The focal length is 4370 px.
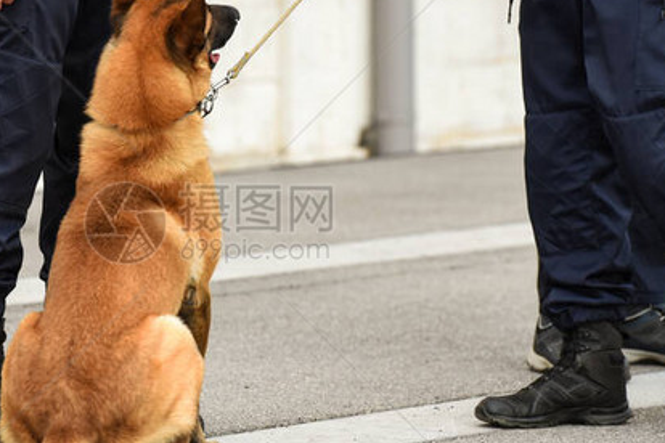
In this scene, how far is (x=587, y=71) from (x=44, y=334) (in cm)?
211

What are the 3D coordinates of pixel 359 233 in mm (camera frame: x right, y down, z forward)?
(106, 48, 17525)

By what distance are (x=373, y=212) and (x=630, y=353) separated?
17.7ft

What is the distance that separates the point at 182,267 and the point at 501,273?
20.2 feet

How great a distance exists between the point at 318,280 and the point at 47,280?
539 centimetres

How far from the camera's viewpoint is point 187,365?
964 cm

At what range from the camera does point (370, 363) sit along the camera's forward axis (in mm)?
12977

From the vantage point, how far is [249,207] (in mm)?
19263

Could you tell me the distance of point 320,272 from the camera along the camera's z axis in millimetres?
15903

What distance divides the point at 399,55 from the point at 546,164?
33.1 feet

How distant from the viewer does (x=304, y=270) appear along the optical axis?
1595cm

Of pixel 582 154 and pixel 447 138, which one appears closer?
pixel 582 154

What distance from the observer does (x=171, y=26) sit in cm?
999

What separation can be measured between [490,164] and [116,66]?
11.3 m

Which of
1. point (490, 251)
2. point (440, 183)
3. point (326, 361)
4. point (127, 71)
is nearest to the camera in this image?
point (127, 71)

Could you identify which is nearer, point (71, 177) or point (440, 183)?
point (71, 177)

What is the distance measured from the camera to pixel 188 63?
1007cm

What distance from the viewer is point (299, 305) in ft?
48.2

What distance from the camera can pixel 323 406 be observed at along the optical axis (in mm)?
11863

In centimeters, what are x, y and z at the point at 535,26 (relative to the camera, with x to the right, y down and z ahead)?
(54, -52, 1160)

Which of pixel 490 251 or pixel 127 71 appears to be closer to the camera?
pixel 127 71

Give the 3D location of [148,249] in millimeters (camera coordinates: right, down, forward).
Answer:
(-412, 63, 9789)

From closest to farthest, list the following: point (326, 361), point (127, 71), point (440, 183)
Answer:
point (127, 71) < point (326, 361) < point (440, 183)
